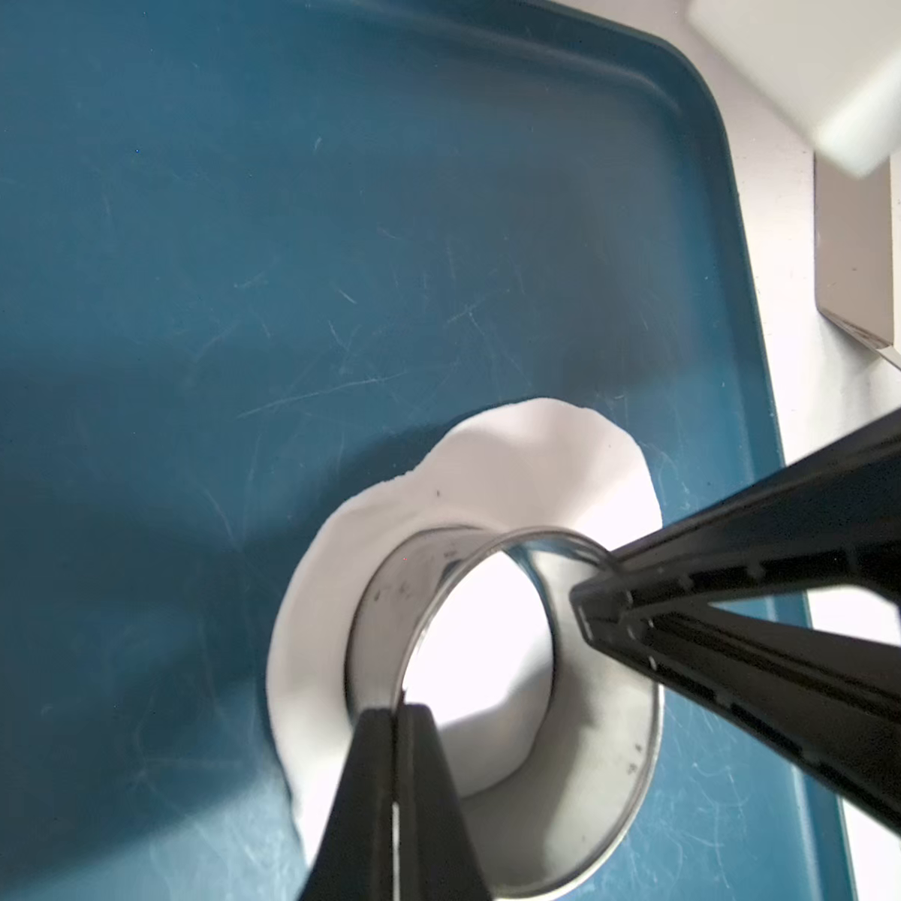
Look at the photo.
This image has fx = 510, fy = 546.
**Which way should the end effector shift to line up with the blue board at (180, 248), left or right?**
left

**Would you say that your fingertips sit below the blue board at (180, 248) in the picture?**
yes

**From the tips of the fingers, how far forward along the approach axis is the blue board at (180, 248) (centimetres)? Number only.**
5.7

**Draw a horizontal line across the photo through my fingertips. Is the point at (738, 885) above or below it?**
below

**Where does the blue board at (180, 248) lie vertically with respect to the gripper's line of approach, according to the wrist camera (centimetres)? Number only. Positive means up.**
+7.3

